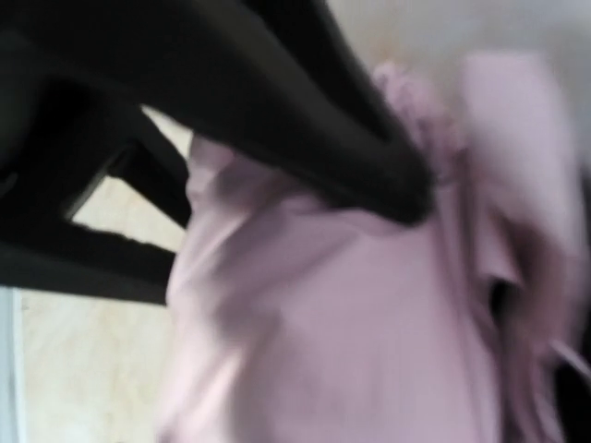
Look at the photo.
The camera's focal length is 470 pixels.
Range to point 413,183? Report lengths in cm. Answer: Around 8.9 cm.
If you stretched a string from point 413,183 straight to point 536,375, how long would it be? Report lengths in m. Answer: I'd say 0.044 m.
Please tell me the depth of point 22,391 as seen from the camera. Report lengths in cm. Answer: The camera is 24.6 cm from point 22,391.
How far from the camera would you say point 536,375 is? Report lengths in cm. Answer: Somewhere near 8.1 cm.
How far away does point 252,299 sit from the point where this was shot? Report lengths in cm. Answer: 8.2 cm, roughly.
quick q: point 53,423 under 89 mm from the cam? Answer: nope
